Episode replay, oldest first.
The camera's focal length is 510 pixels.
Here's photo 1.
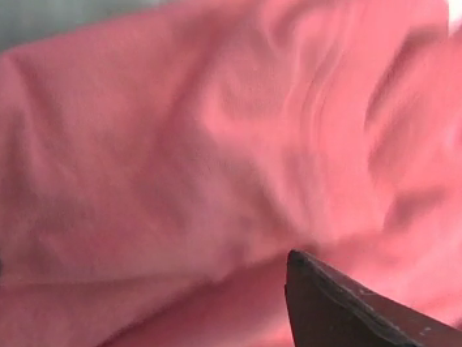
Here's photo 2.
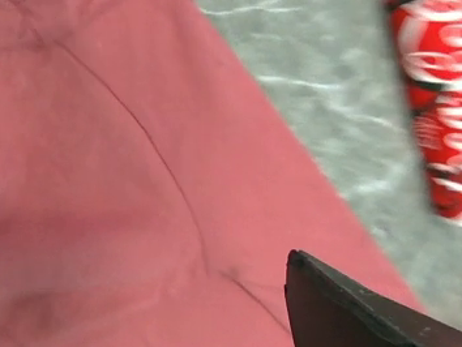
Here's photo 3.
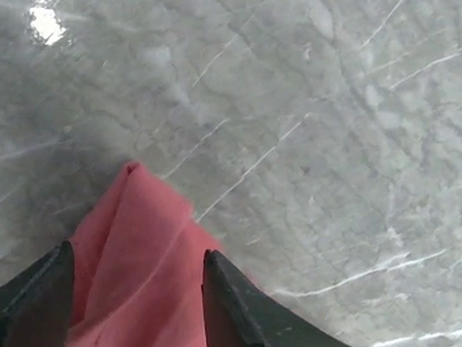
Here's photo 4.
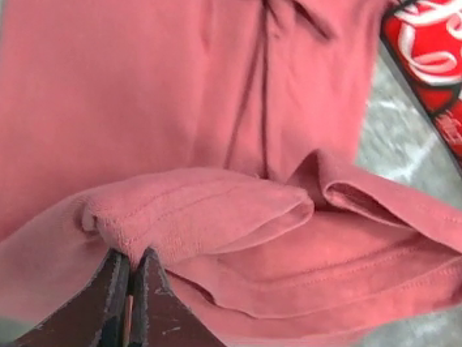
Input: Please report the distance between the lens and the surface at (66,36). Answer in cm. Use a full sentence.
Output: The surface at (66,36) lies at roughly 26 cm from the camera.
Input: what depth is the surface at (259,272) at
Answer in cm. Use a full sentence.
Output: The range from the camera to the surface at (259,272) is 22 cm.
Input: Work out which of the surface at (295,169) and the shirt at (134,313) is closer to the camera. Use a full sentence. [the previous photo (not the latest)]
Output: Out of the surface at (295,169) and the shirt at (134,313), closest to the camera is the shirt at (134,313).
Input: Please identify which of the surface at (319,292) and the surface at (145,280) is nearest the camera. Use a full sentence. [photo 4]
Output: Between the surface at (319,292) and the surface at (145,280), the one closer to the camera is the surface at (145,280).
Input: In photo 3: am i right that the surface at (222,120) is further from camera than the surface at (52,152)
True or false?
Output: true
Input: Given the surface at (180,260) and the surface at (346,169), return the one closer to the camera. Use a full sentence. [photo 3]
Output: Comparing how far the surface at (180,260) and the surface at (346,169) are from the camera, the nearer is the surface at (180,260).
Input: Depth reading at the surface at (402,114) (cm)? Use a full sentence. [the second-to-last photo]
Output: The camera is separated from the surface at (402,114) by 23 cm.
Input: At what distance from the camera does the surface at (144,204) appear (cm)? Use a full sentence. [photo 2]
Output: From the lens, the surface at (144,204) is about 30 cm away.
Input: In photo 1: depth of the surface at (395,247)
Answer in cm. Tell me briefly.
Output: The depth of the surface at (395,247) is 22 cm.
